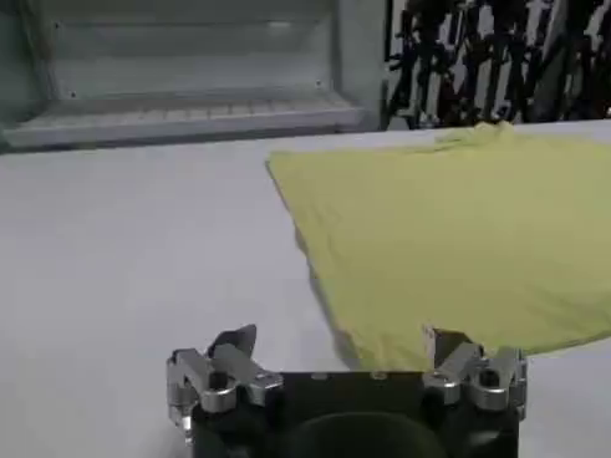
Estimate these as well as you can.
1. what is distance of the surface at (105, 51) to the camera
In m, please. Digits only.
1.277
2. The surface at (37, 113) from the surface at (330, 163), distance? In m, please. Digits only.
1.016
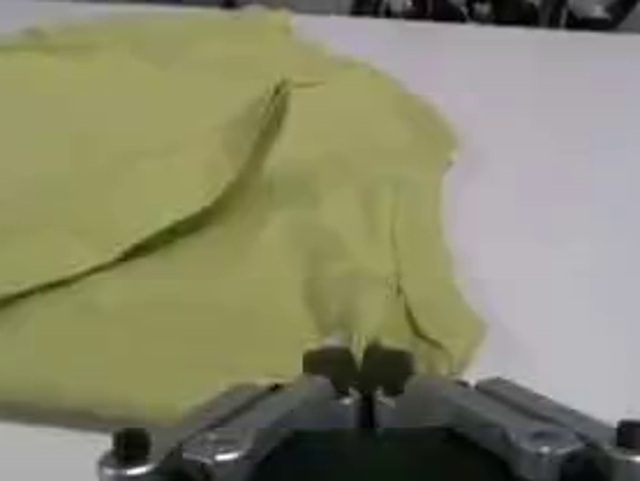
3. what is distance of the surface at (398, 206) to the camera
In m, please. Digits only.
0.324
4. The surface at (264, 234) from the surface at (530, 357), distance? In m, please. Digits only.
0.113
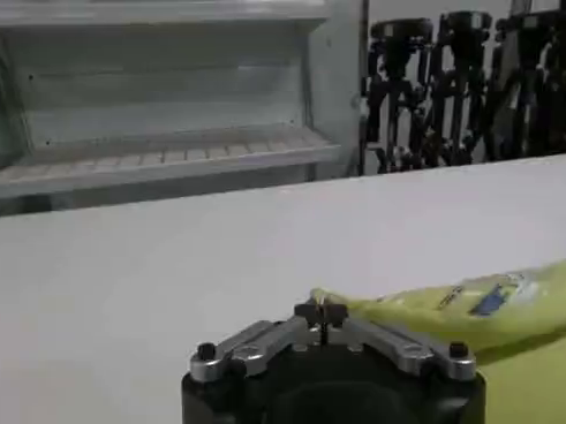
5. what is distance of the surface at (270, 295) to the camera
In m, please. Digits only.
0.321
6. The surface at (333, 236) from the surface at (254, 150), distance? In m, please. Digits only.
0.709
